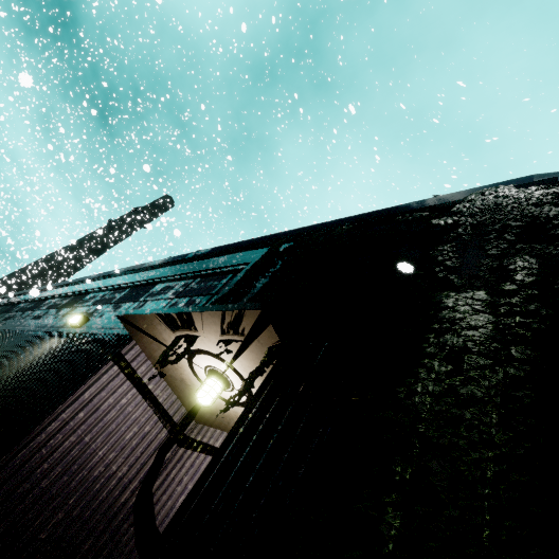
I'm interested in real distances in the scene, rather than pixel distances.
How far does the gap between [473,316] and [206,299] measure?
4356mm

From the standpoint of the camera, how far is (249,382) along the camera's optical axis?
311cm

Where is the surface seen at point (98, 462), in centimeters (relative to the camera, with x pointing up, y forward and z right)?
(-262, 467, -260)

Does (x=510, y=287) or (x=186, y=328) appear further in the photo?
(x=186, y=328)

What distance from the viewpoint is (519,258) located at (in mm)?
2662

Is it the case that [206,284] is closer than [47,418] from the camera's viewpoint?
No

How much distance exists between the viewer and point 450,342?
7.17 ft

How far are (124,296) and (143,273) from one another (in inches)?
35.1

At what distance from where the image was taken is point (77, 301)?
33.4 ft

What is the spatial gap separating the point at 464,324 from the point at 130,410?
15.9ft

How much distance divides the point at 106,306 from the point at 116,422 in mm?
4098

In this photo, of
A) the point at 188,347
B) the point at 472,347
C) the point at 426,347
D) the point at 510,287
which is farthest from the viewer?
the point at 188,347

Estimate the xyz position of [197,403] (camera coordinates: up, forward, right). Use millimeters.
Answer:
(-2049, 5476, -1361)

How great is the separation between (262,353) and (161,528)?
309 cm

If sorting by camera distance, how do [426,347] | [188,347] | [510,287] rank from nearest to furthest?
[426,347]
[510,287]
[188,347]

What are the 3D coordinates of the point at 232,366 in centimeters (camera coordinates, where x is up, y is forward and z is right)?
(-109, 417, -59)

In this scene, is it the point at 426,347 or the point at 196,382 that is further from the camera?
the point at 196,382

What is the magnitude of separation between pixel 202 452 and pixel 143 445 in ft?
3.11

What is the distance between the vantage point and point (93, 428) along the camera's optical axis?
4.65m

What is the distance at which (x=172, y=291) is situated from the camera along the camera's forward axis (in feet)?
23.0

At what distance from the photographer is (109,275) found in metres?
10.3

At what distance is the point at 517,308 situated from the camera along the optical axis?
2.22m

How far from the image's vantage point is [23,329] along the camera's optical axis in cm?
931
